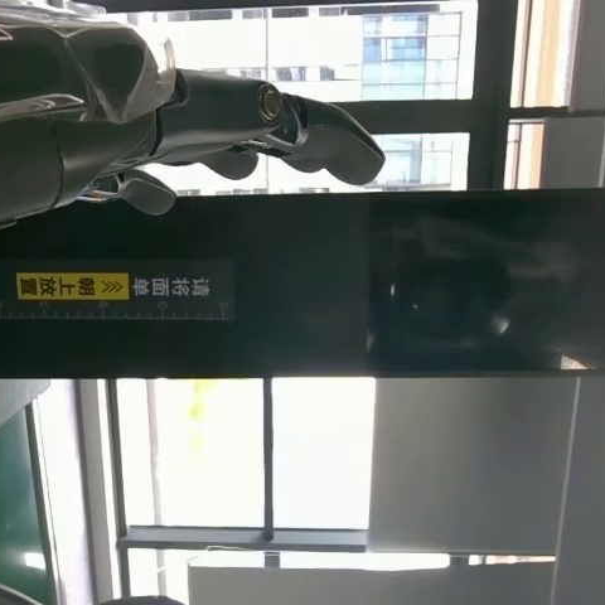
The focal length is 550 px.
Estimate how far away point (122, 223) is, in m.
0.43
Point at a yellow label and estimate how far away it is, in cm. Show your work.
Pixel: (39, 286)
Edge pixels: (17, 286), (129, 286)
Span in pixels = 129 − 17 = 112 px
Real span ≈ 9.4 cm
Depth = focal length × real span / span in pixels = 550 × 9.4 / 112 = 46.2 cm
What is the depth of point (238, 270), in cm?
43.6
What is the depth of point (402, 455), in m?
2.67
